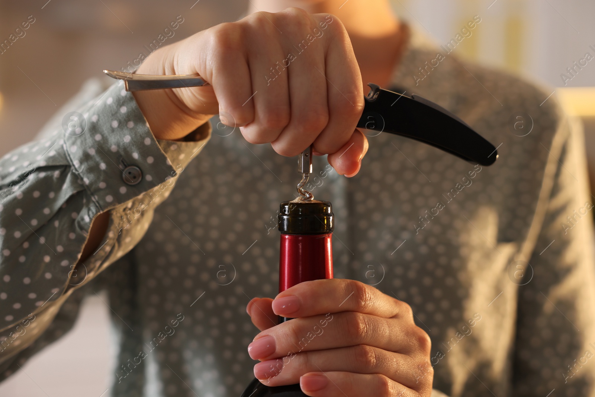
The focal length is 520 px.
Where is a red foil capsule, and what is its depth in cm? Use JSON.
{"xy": [305, 242], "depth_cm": 27.3}
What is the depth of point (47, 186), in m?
0.33
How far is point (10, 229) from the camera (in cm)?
32.0
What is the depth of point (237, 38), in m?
0.26
